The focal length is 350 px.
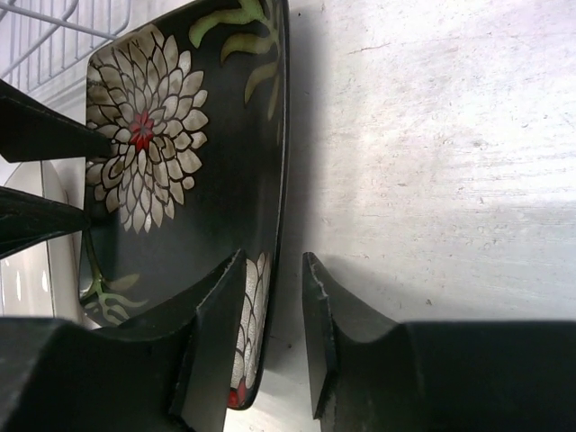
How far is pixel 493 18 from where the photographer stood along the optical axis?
117 millimetres

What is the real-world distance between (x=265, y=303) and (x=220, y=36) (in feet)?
0.450

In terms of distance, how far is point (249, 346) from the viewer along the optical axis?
0.165 m

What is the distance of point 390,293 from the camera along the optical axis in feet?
0.458

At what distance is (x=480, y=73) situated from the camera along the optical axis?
0.119 meters

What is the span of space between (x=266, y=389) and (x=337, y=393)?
12.4 centimetres

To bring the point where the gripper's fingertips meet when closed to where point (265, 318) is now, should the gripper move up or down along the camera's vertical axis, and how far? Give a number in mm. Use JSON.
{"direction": "down", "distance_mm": 26}

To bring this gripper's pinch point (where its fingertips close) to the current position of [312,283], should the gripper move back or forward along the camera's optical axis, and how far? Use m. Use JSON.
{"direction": "back", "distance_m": 0.033}

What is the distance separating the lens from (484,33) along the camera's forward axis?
118 mm

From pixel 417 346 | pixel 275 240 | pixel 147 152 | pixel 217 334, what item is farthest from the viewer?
pixel 147 152

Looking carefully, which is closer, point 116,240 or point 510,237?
point 510,237

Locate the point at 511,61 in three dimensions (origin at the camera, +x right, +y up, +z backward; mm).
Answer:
(73, 52, -113)

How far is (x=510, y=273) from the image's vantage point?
114mm

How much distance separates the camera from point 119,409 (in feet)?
0.153

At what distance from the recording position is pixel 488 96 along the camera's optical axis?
0.118 meters

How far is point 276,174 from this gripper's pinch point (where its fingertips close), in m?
0.041

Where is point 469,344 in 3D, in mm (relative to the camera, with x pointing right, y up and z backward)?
(18, -12, -34)

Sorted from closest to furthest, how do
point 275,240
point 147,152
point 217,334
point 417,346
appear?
point 417,346
point 217,334
point 275,240
point 147,152

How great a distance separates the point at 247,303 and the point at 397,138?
103 millimetres

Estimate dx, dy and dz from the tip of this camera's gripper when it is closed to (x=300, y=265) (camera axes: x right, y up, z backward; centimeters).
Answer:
(1.2, -0.4, -1.8)

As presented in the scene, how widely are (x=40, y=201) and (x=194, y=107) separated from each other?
101mm

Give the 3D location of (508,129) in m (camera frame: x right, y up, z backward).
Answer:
(0.072, 0.030, -0.114)

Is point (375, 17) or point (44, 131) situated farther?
point (44, 131)

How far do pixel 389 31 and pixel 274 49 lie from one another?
5.1cm

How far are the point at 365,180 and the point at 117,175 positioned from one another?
0.190m

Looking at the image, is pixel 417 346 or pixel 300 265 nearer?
pixel 417 346

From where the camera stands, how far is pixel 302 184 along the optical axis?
0.548ft
